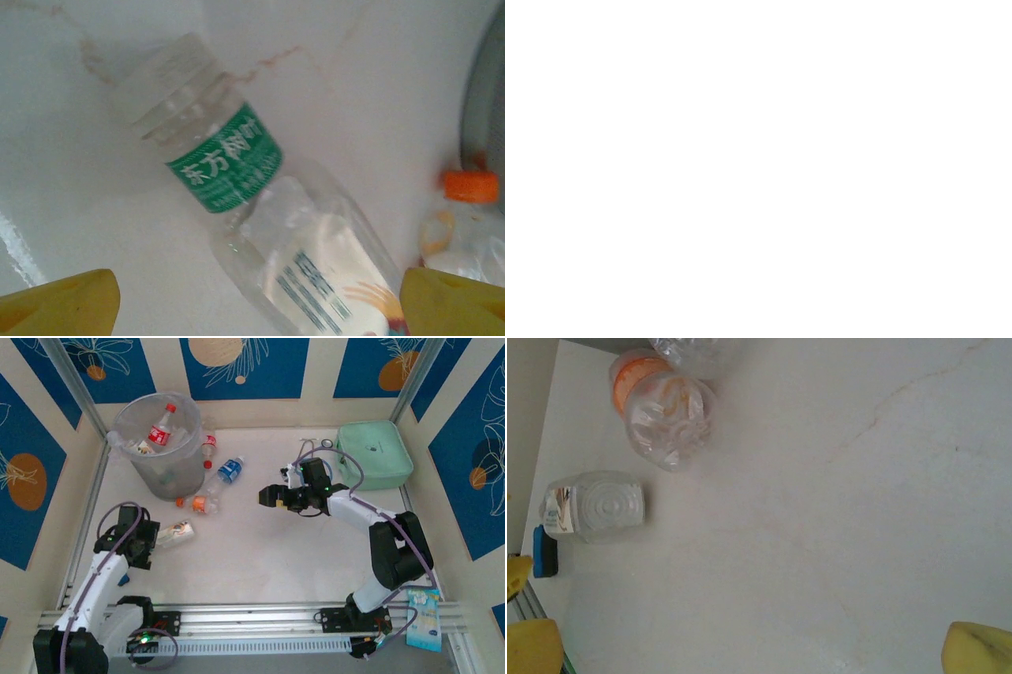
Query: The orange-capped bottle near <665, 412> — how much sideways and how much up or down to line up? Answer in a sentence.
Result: Shift it 0.057 metres left and 0.010 metres up.
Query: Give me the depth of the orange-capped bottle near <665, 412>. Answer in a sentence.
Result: The depth is 0.255 metres.
